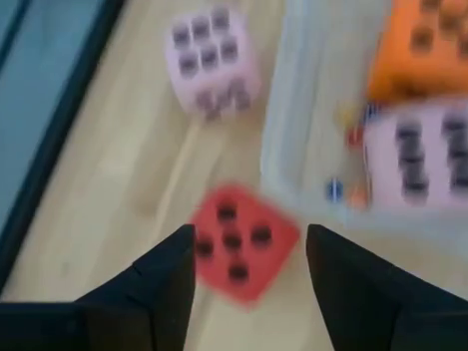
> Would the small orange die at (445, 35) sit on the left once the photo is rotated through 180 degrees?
yes
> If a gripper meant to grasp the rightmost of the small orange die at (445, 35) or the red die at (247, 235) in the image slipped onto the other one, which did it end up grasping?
the red die
